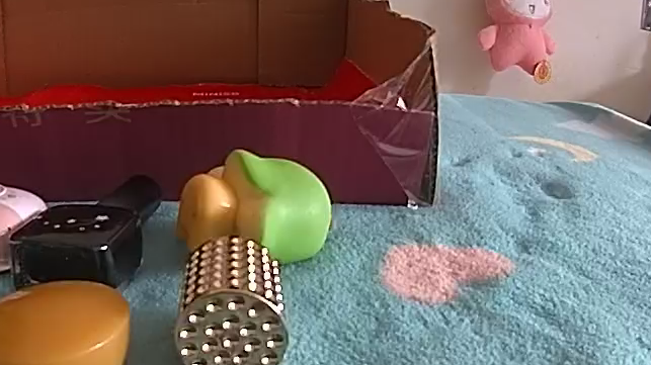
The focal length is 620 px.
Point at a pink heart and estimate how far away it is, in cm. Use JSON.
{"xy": [423, 273], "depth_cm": 19.7}
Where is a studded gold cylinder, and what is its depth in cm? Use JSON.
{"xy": [232, 309], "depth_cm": 13.4}
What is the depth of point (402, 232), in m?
0.226
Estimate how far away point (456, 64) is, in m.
1.270
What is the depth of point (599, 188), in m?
0.287
